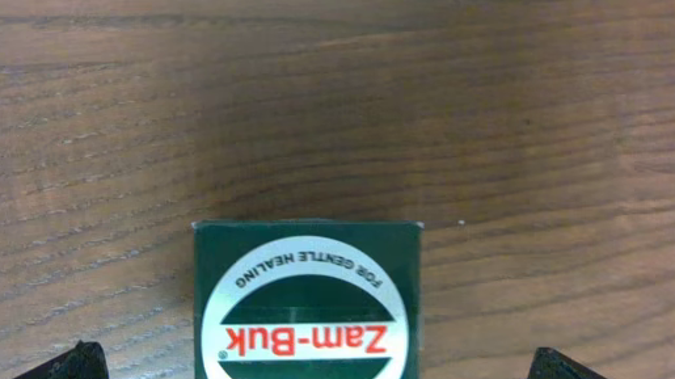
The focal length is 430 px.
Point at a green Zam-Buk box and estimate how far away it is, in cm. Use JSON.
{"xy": [307, 283], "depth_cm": 11.3}
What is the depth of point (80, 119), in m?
0.135
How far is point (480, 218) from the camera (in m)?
0.144
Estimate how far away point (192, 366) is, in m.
0.137
